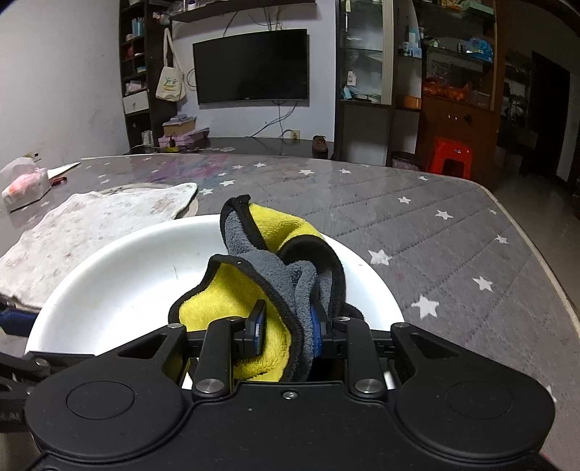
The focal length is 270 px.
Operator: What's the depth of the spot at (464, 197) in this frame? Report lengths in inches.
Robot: 14.5 inches
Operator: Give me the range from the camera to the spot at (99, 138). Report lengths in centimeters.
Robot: 187.7 centimeters
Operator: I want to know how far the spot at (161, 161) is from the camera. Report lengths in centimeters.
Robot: 53.5 centimeters
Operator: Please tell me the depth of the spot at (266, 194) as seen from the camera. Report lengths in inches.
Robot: 14.3 inches
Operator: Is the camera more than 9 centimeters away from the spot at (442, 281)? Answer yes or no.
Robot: yes
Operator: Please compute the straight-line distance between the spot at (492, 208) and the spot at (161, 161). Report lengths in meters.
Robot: 0.648 meters
